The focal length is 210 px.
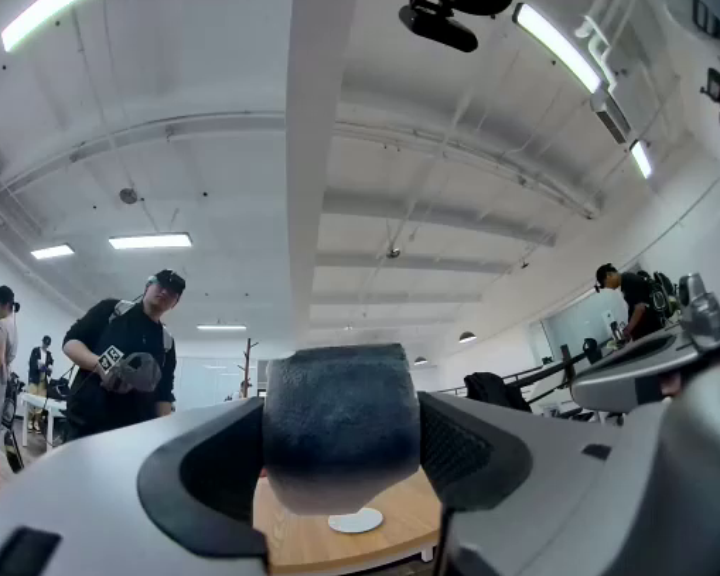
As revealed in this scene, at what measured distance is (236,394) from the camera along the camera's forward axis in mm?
4565

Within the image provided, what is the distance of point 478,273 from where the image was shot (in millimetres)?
5550

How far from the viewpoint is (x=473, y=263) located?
5.178 m

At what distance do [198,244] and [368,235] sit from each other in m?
3.099

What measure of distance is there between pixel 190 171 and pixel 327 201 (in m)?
1.920

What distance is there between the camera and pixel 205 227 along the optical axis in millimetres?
2919

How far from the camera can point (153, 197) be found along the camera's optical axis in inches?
84.88

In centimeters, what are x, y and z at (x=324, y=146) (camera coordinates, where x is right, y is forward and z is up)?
(-16.1, 93.7, 69.8)

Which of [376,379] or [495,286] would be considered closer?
[376,379]

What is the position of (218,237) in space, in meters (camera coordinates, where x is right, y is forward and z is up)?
(-2.397, 3.161, 0.898)

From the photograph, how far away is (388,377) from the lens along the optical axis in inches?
3.73

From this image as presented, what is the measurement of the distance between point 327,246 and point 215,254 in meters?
2.152

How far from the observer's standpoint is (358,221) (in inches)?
138.21

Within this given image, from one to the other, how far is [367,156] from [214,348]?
5.975 meters

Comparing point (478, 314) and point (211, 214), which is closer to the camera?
point (211, 214)

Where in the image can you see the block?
(343, 423)

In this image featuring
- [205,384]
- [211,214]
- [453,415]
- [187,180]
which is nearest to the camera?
[453,415]

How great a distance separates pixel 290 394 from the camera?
87 mm

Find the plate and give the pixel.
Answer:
[357, 518]
